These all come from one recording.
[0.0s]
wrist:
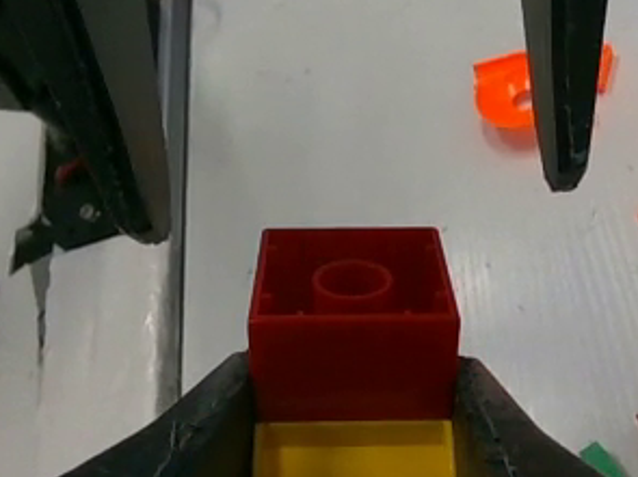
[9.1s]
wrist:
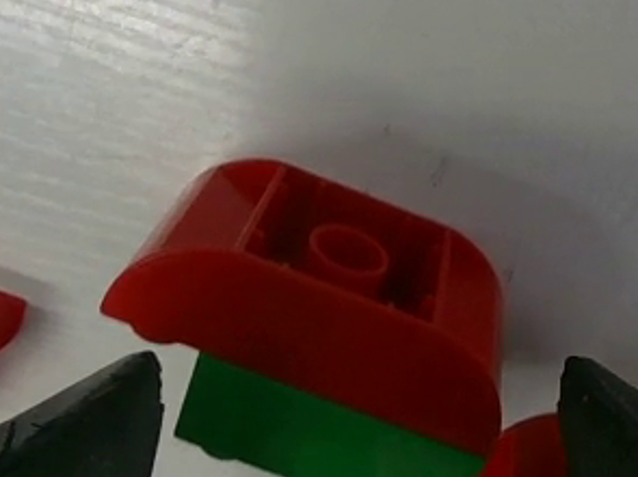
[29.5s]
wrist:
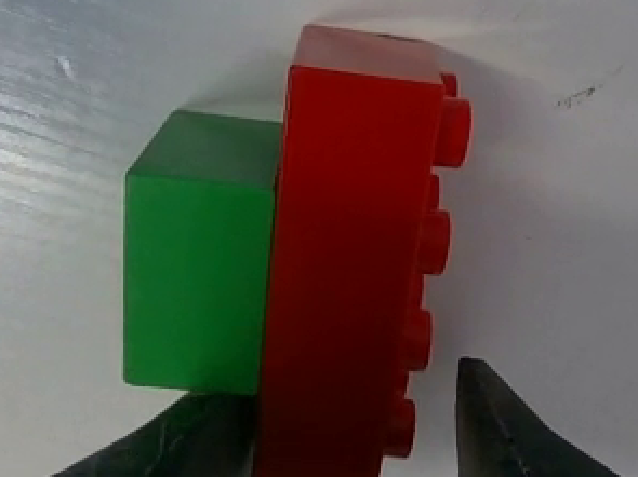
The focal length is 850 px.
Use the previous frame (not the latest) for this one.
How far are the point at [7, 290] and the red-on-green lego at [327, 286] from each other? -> Roughly 8.1 centimeters.
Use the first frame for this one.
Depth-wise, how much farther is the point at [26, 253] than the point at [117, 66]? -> Roughly 47.2 centimeters.
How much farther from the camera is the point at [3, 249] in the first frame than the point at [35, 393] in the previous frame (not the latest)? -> 43.9 centimeters.
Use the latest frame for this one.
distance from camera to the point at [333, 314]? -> Roughly 11.5 centimeters.
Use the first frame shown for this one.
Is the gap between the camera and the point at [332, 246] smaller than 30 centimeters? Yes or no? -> Yes.
